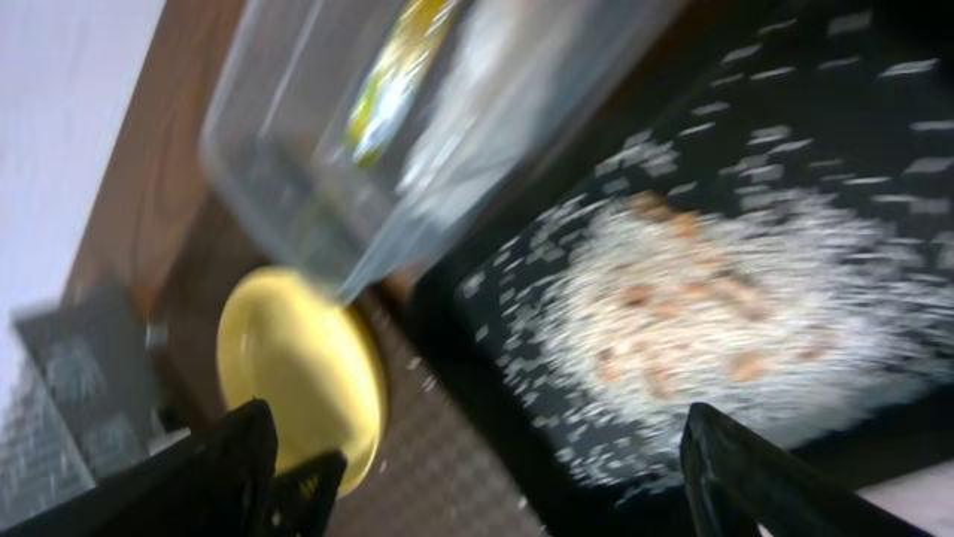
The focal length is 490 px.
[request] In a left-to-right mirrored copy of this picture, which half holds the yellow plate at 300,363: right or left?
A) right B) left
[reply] A
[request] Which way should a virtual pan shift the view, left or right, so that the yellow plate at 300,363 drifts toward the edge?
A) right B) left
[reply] A
